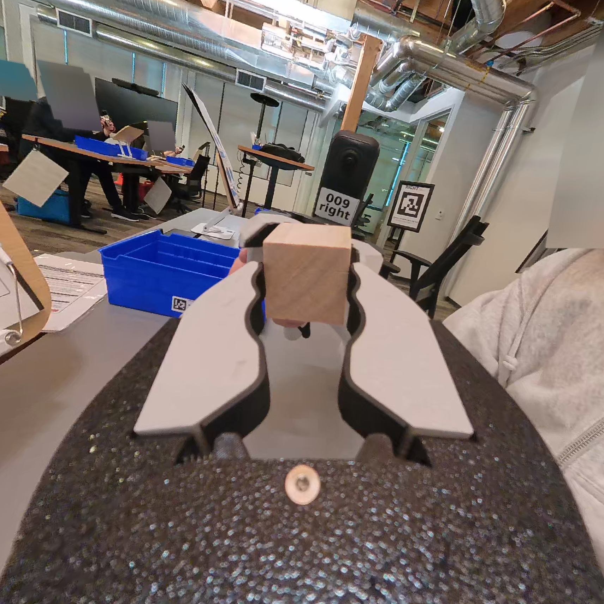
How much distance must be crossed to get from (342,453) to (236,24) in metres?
6.043

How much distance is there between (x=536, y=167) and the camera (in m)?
2.949

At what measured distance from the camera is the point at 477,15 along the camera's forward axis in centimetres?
230.5

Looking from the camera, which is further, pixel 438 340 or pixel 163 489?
pixel 438 340

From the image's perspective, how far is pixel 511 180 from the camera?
3244 millimetres

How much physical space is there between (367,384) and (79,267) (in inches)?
29.04

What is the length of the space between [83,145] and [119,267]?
3.208m

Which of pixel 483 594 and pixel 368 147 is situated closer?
pixel 483 594

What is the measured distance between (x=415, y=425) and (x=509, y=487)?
1.8 centimetres

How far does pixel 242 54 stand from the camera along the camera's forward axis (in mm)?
4697

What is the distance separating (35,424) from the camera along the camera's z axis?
0.297 m

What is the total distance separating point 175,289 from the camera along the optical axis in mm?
500

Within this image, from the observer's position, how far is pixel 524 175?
10.098 ft

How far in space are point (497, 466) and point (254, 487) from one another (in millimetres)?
46

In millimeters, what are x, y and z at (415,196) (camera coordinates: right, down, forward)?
(751, -706, 1844)

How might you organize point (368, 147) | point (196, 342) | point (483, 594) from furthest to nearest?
point (368, 147), point (196, 342), point (483, 594)

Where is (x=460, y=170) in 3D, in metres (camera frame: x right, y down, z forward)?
(2.090, -1.748, 3.656)

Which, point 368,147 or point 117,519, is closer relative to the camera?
point 117,519

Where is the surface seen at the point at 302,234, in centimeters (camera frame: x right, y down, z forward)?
(0.1, -3.2, 13.2)

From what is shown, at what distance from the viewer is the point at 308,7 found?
270.6 cm

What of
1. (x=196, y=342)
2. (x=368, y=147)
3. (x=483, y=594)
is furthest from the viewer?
(x=368, y=147)

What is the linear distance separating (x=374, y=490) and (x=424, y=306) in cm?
166.6

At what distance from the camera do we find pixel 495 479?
5.4 cm
